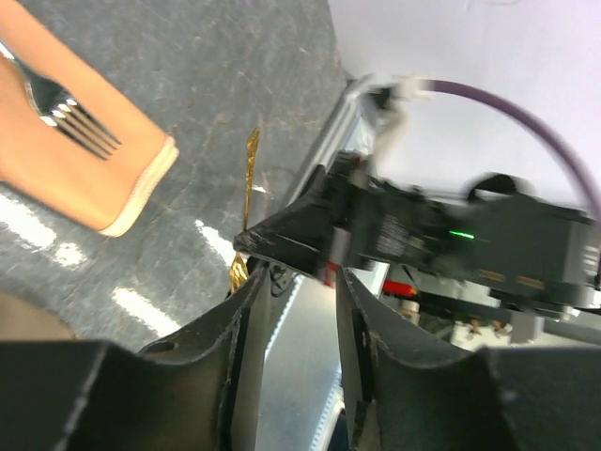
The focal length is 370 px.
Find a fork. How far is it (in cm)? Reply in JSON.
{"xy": [53, 102], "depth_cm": 22.1}
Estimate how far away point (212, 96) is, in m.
0.36
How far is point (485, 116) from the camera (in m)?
0.64
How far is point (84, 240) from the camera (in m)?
0.27
